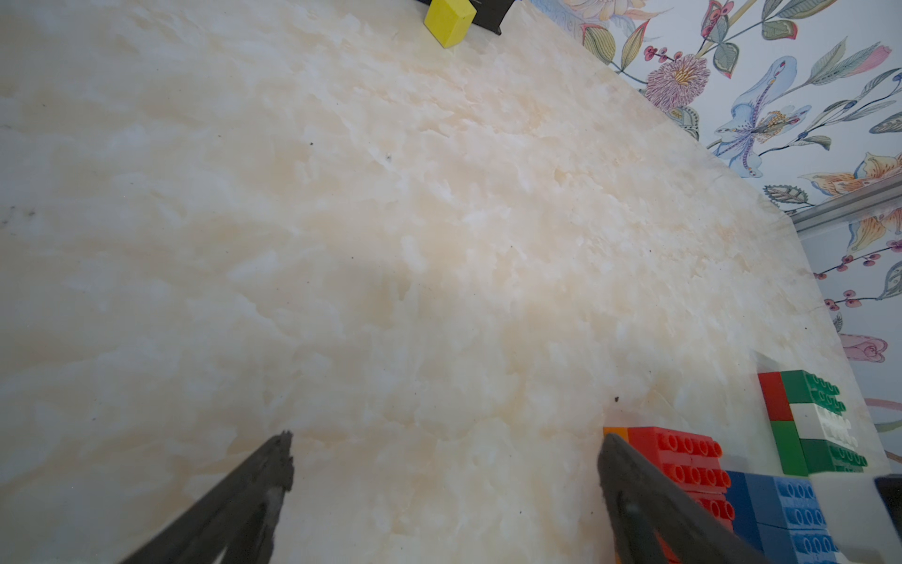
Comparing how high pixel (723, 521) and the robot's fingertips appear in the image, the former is lower.
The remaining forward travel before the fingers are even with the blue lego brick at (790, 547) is 5.4 cm.
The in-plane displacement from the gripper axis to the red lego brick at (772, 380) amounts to 35.9 cm right and 16.6 cm down.
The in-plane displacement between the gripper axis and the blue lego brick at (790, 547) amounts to 24.0 cm right and 17.0 cm down.
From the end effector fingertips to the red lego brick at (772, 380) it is 44.3 cm.
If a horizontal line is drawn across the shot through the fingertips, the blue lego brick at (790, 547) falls below it.
